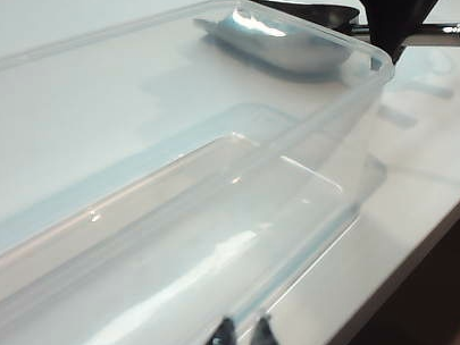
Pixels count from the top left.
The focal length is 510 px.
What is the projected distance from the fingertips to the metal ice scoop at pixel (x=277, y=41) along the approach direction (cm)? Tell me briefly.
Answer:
That'd be 26.5 centimeters.
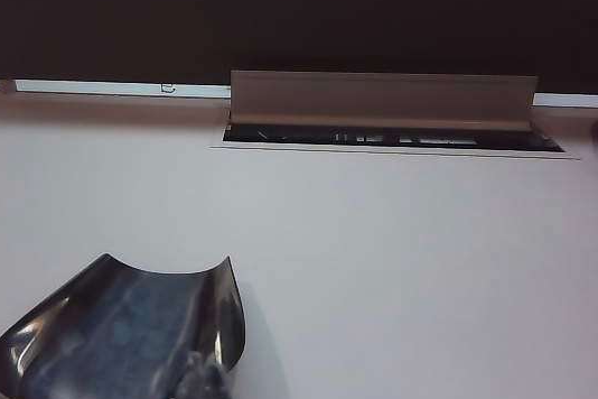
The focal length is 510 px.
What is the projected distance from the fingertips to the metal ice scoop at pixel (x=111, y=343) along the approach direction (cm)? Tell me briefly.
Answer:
That'd be 13.5 centimeters.
